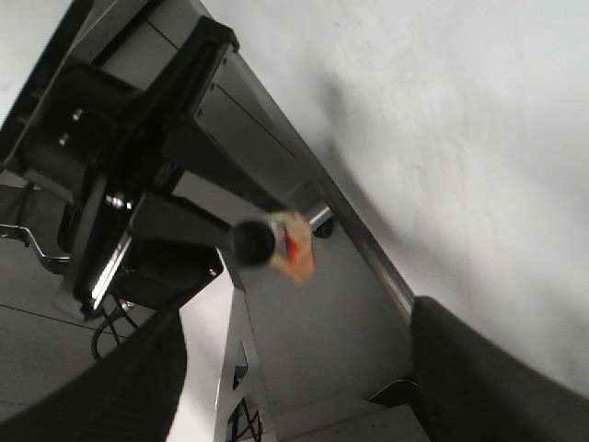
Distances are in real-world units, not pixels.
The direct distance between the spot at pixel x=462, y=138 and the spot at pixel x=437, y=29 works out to 50 millimetres.
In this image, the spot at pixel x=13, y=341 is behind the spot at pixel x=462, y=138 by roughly 1062 millimetres.
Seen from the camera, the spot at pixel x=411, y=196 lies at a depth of 253 millimetres.
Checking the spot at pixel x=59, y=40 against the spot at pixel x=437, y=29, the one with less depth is the spot at pixel x=59, y=40.
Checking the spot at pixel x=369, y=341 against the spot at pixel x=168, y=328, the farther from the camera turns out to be the spot at pixel x=369, y=341.
